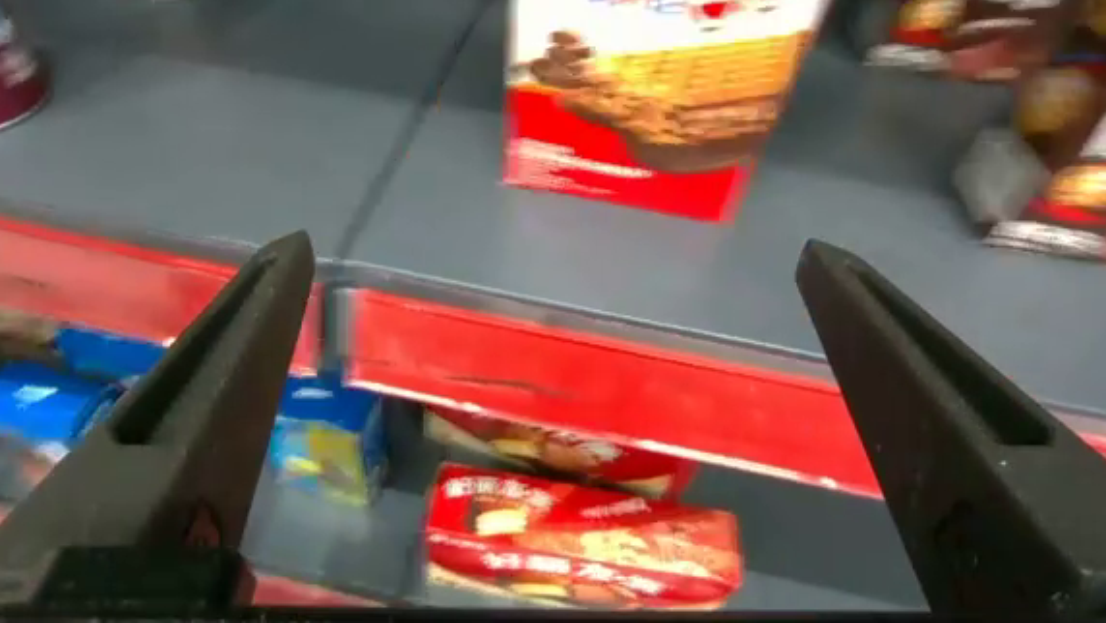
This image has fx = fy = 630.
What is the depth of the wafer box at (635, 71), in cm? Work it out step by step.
Physical size ≈ 11.0 cm
Endpoints: (507, 69), (797, 74)
Size in pixels = √((797 - 507)² + (74 - 69)²) = 290 px
Depth = focal length · physical size / size in pixels = 630 · 11.0 / 290 = 23.9 cm
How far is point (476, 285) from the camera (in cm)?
24.8
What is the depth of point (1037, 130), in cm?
26.0
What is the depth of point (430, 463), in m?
0.635
